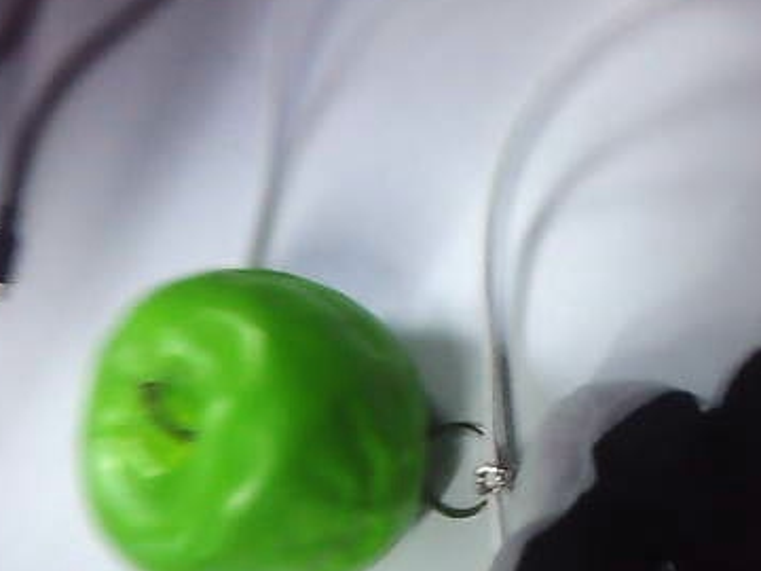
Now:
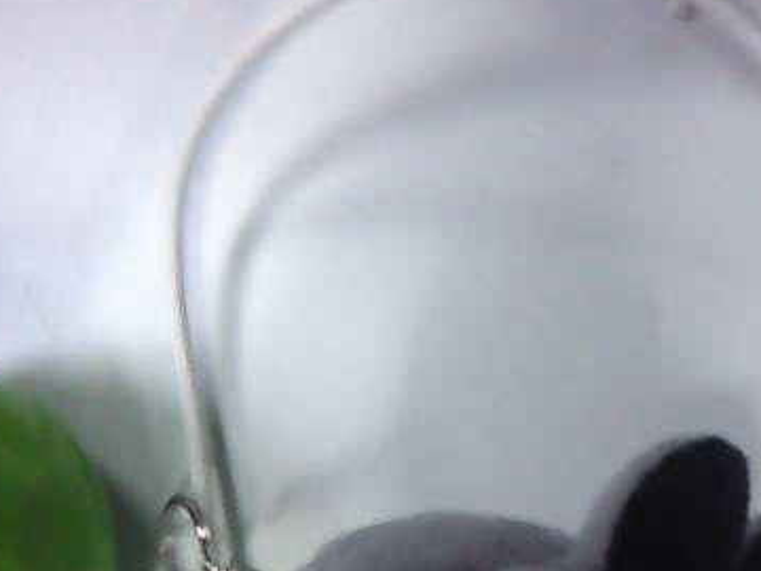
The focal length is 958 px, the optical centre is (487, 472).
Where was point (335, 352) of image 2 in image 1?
[600, 303]
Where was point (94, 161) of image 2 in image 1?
[442, 173]
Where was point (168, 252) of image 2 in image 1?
[486, 234]
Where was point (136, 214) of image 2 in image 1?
[467, 209]
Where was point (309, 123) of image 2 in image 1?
[595, 133]
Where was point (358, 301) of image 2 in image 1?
[620, 263]
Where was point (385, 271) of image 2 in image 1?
[643, 239]
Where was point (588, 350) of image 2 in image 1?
out of view
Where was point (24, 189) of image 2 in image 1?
[395, 196]
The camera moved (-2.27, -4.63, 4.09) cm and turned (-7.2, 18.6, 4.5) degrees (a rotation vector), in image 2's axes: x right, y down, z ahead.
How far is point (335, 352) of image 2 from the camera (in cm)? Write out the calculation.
Same point in image 1: (600, 303)
Lens distortion: small
Without the rotation = (600, 303) rotated by (7.2, -18.6, -4.5) degrees = (265, 174)
Shift in y = 174 - 352 = -178 px
Pixels from centre = 174 - 472 = -298 px
Depth = (focal length · move down - pixels from centre · move ahead) / shift = (958 · (-4.63) - (-298) · 4.09) / (-178) = (-4435.54 - (-1218.82)) / (-178) = -3216.72 / (-178) = 18.1 cm
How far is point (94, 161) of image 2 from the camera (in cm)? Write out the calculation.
Same point in image 1: (442, 173)
Lens distortion: small
Without the rotation = (442, 173) rotated by (7.2, -18.6, -4.5) degrees = (70, 22)
Shift in y = 22 - 161 = -139 px
Pixels from centre = 22 - 472 = -450 px
Depth = (focal length · move down - pixels from centre · move ahead) / shift = (958 · (-4.63) - (-450) · 4.09) / (-139) = (-4435.54 - (-1840.5)) / (-139) = -2595.04 / (-139) = 18.7 cm
